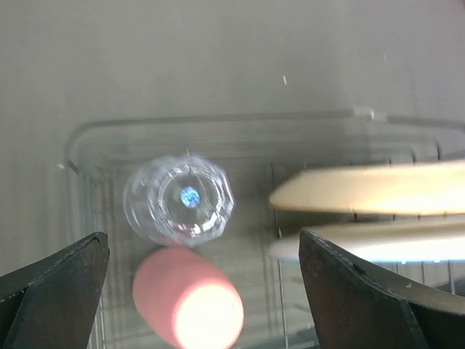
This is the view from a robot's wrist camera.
Which one, the white plate at <381, 240> or the salmon-pink cup at <190, 304>, is closer to the gripper's fingertips? -> the salmon-pink cup
Going from the pale orange-tan plate at <373, 187> to the dish rack at <76, 175>, what are the camera-frame left/right, up/down and forward/back distances? -> left: 240 mm; up: 15 mm; forward: 98 mm
